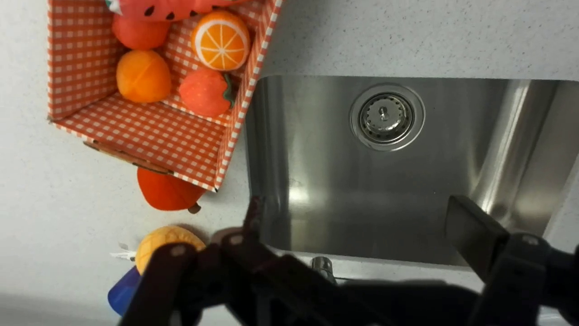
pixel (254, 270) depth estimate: 3.8 in.
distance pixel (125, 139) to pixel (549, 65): 16.7 in.
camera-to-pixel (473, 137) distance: 19.5 in.
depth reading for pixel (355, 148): 21.0 in.
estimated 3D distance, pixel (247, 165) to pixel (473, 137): 13.2 in.
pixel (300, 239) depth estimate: 19.9 in.
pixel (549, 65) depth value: 12.7 in.
